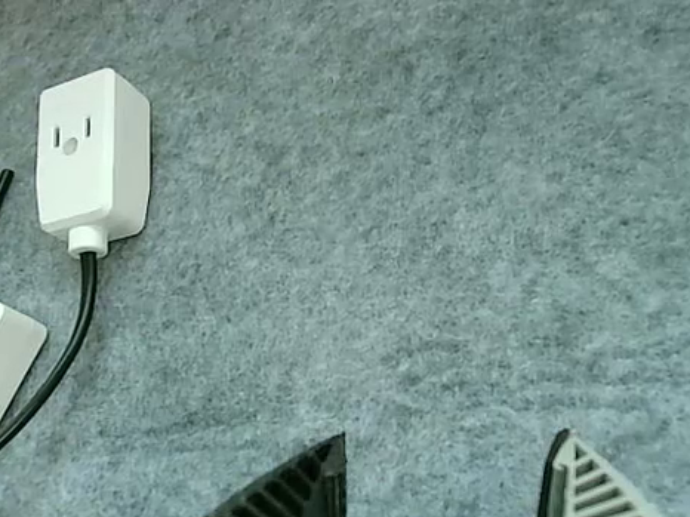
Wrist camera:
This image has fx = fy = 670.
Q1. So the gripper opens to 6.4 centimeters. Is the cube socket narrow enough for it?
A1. yes

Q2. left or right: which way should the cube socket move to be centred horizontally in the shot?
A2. right

